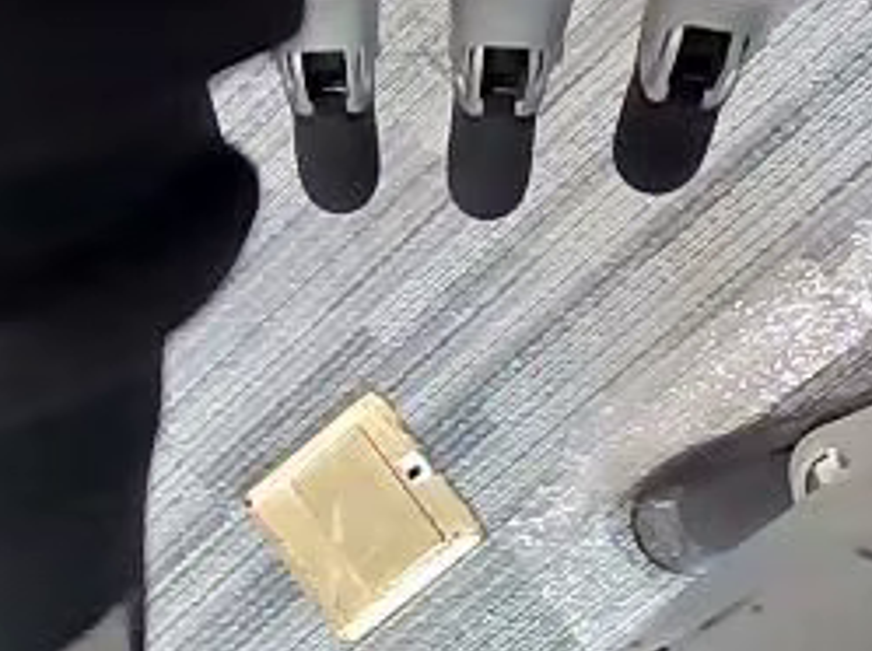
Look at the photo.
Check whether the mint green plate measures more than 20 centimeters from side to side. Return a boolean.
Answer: mint green plate not found
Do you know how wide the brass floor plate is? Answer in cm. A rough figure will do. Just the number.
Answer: 11
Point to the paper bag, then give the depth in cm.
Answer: no paper bag in this image
